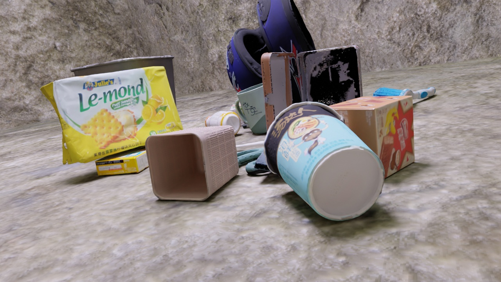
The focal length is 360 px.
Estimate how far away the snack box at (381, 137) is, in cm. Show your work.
Edge pixels: (330, 106), (413, 106)
Real size ≈ 11.2 cm
Size in pixels = 413 - 330 = 83 px
Depth = focal length × real size / size in pixels = 360 × 11.2 / 83 = 48.6 cm
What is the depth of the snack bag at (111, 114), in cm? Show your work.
Edge pixels: (60, 123), (171, 90)
Real size ≈ 23.0 cm
Size in pixels = √((171 - 60)² + (123 - 90)²) = 116 px
Depth = focal length × real size / size in pixels = 360 × 23.0 / 116 = 71.4 cm
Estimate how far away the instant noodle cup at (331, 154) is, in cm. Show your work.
Edge pixels: (276, 115), (373, 203)
Real size ≈ 14.2 cm
Size in pixels = √((373 - 276)² + (203 - 115)²) = 131 px
Depth = focal length × real size / size in pixels = 360 × 14.2 / 131 = 39.0 cm
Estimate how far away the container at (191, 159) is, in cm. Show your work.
Edge pixels: (148, 161), (238, 161)
Real size ≈ 13.0 cm
Size in pixels = 238 - 148 = 90 px
Depth = focal length × real size / size in pixels = 360 × 13.0 / 90 = 52.0 cm
